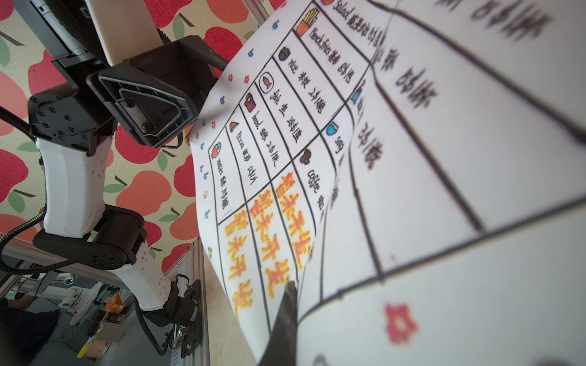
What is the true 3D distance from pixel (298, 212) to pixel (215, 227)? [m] 0.080 m
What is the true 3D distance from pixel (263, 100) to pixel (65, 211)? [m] 0.327 m
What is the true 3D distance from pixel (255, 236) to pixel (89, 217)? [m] 0.330 m
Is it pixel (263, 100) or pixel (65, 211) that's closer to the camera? pixel (263, 100)
